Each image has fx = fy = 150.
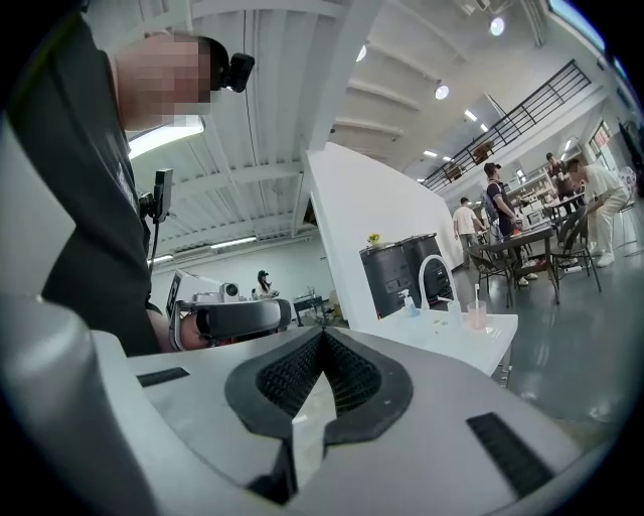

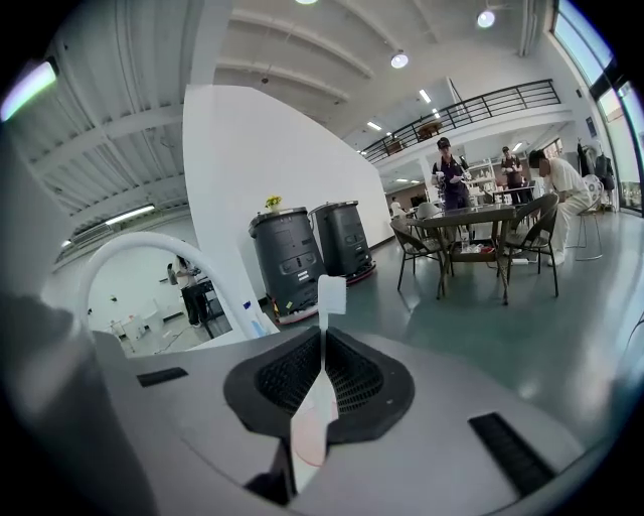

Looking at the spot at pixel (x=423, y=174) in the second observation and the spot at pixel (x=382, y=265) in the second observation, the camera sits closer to the spot at pixel (x=382, y=265) in the second observation.
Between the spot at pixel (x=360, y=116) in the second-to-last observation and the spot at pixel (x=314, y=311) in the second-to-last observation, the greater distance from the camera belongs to the spot at pixel (x=360, y=116) in the second-to-last observation.
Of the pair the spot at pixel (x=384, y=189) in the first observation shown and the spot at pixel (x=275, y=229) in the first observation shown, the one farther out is the spot at pixel (x=275, y=229) in the first observation shown.
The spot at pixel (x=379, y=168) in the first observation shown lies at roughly 3.11m from the camera.
